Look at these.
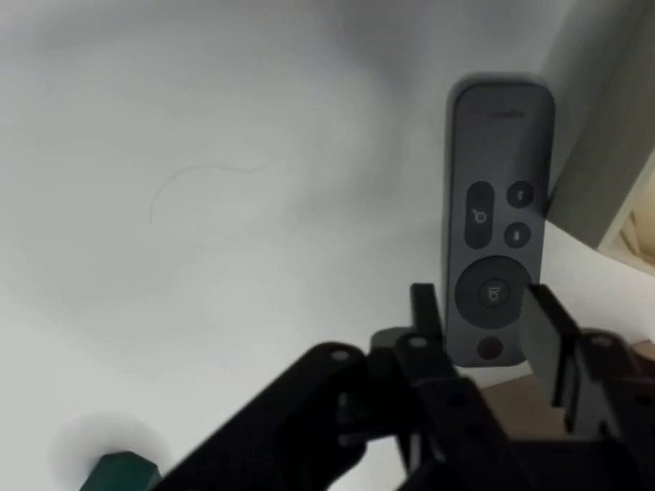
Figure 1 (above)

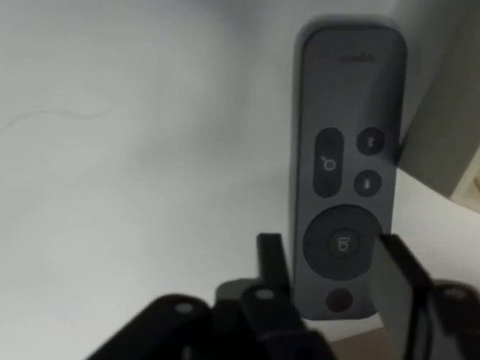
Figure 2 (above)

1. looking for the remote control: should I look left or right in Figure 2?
right
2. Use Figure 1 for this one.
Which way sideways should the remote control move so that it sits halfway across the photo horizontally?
left
